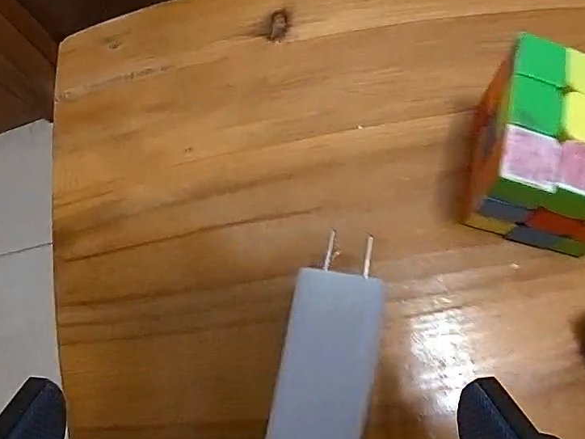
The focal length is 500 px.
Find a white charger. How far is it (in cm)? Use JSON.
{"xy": [334, 329], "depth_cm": 13.3}
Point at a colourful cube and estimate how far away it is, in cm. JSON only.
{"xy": [562, 157], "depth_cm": 12.3}
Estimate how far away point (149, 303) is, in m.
0.192
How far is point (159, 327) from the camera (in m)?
0.189
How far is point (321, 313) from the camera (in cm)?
13.5
